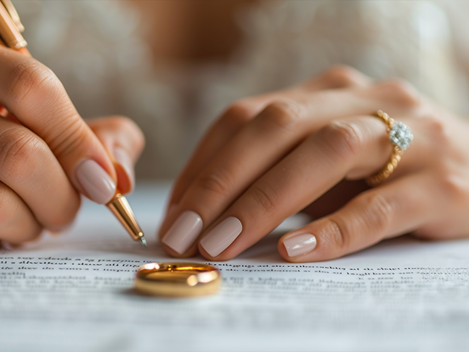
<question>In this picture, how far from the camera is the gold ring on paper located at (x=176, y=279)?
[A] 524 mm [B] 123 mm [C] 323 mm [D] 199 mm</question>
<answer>D</answer>
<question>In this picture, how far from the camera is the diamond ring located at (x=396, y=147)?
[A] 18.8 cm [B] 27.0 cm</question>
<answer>B</answer>
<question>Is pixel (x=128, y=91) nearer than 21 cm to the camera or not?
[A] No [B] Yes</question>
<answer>A</answer>
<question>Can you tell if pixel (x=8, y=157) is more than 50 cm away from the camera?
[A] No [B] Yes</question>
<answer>A</answer>
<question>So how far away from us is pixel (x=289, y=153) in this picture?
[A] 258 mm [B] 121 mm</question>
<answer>A</answer>
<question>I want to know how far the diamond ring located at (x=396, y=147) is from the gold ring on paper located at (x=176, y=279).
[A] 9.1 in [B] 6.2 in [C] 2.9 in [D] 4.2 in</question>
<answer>D</answer>
